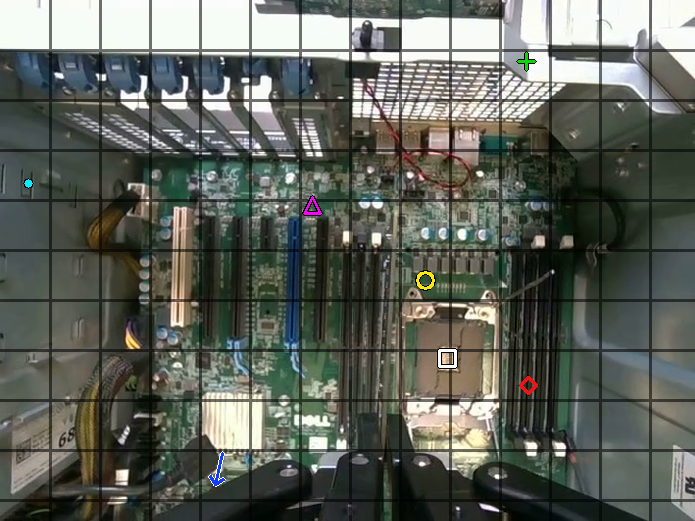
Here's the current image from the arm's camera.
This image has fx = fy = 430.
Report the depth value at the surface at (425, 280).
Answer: ~0.319m.
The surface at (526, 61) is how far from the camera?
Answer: ~0.180m.
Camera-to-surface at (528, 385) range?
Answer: ~0.317m.
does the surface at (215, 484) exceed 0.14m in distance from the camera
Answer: Yes.
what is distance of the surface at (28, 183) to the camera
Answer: ~0.217m.
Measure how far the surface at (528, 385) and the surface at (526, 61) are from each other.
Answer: ~0.232m.
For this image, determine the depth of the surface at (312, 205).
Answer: ~0.319m.
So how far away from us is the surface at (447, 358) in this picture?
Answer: ~0.318m.
